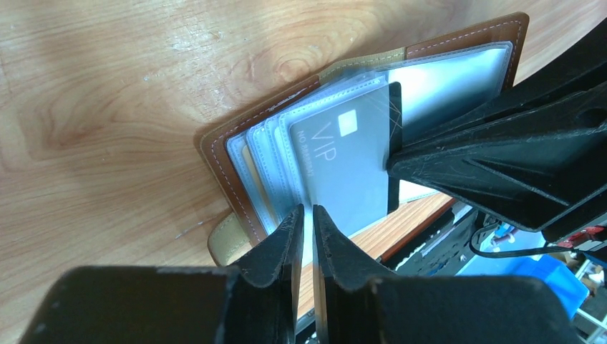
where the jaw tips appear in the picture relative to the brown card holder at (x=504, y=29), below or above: below
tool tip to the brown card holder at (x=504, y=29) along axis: 6.0 centimetres
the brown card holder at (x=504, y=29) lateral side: right
